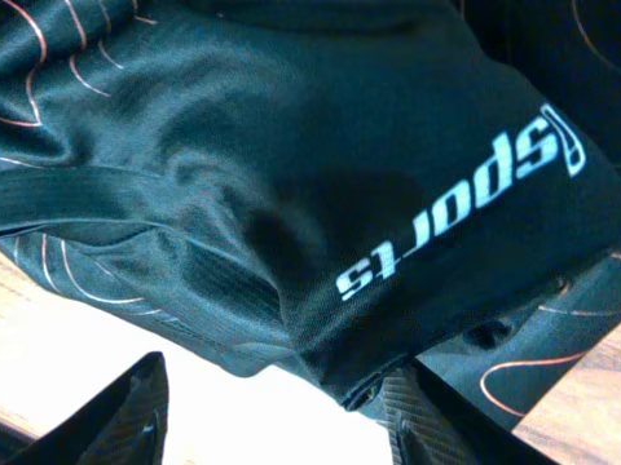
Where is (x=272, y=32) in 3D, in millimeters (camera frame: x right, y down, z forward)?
(-7, -38, 79)

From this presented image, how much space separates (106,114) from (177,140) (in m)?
0.020

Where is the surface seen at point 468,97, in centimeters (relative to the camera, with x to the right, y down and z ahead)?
(2.8, -2.4, 7.8)

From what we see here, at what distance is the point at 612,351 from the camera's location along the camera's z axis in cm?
14.5

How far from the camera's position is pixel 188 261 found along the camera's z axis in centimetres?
11.8

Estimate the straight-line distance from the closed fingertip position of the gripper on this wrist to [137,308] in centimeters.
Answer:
6.8

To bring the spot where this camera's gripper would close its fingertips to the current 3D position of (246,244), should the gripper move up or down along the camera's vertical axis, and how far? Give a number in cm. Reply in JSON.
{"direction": "up", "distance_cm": 3.2}

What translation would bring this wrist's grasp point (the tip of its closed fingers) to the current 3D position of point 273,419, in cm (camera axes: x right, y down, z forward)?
(-0.8, 5.1, 9.6)

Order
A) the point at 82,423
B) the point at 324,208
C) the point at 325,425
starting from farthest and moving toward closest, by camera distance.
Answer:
the point at 325,425 > the point at 324,208 > the point at 82,423

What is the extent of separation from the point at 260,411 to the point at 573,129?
0.165 m

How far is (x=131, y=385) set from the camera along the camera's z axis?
2.96 inches

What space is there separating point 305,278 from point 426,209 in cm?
2.7

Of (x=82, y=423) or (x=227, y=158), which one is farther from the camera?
(x=227, y=158)

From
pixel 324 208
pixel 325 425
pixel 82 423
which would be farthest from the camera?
pixel 325 425

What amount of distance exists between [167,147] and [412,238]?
58 mm

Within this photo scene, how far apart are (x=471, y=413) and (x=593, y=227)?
0.043 meters

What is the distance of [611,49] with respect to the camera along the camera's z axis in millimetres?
93

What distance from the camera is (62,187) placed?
0.111 meters

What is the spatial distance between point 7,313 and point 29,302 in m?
0.019

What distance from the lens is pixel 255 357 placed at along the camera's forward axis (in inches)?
5.85

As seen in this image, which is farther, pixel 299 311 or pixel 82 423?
pixel 299 311

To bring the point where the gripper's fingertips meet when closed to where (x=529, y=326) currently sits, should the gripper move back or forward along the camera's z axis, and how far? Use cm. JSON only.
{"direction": "forward", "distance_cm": 2.5}

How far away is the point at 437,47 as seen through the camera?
79mm

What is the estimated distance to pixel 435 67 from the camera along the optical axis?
0.078 m

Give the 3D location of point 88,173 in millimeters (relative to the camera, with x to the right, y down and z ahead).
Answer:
(-61, -16, 110)

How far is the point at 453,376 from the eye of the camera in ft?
0.440

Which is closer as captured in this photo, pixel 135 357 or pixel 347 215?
pixel 347 215
